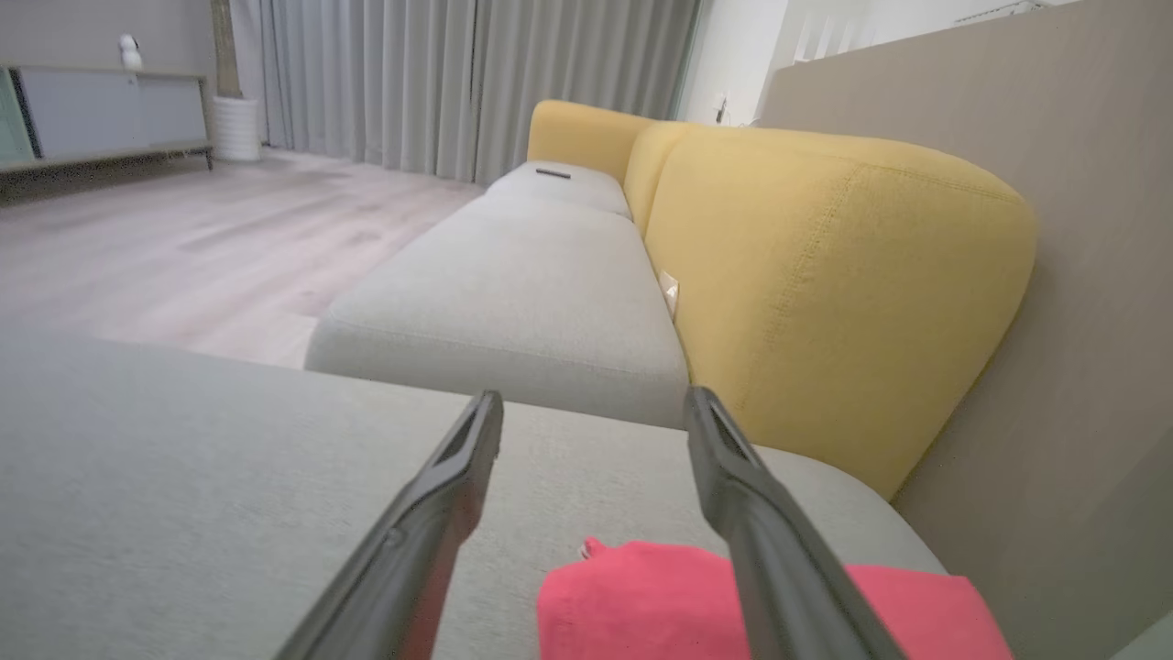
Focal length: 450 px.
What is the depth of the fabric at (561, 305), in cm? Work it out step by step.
True span ~ 50.0 cm
Endpoints: (367, 275), (671, 323)
Span in the image = sqrt((671 - 367)**2 + (323 - 275)**2) = 308 px
Depth = focal length * true span / span in the image = 450 * 50.0 / 308 = 73.1 cm
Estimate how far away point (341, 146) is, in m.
3.456
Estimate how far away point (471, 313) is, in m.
0.654
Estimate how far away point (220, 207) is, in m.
1.957
